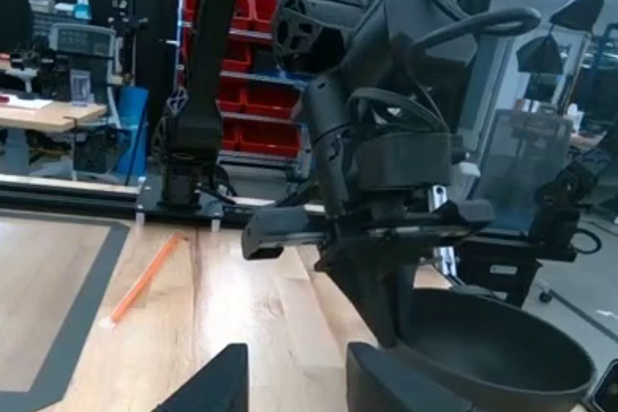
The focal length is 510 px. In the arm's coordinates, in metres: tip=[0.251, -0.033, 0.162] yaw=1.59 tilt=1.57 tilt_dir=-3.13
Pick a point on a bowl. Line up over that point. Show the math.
Bowl: pixel (503, 363)
Spot straight below the gripper: below the image
Offset right in the image ~ 0.208 m
Offset up in the image ~ 0.263 m
Image right, in the arm's axes = (cos(yaw), sin(yaw)) = (cos(1.59), sin(1.59)) = (-0.019, 1.000)
Image up, in the arm's axes = (-sin(yaw), cos(yaw)) = (-1.000, -0.019)
Move = offset right * image right + offset up * image up = 0.208 * (-0.019, 1.000) + 0.263 * (-1.000, -0.019) = (-0.267, 0.203) m
New position = tip + move = (0.251, -0.033) + (-0.267, 0.203) = (-0.016, 0.170) m
Distance to move = sqrt((-0.267)**2 + 0.203**2) = 0.335 m
Lined up already (within 0.02 m)? 0.335 >= 0.02, so no
